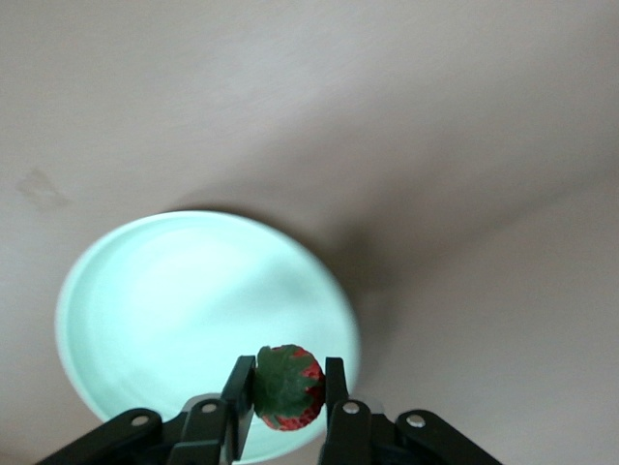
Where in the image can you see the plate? (165, 301)
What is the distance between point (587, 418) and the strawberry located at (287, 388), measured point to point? 28.7 centimeters
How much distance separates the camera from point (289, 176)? 23.9 centimeters
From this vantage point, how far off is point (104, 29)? 21.5 centimeters
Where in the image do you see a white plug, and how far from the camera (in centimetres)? This photo doesn't show any white plug.
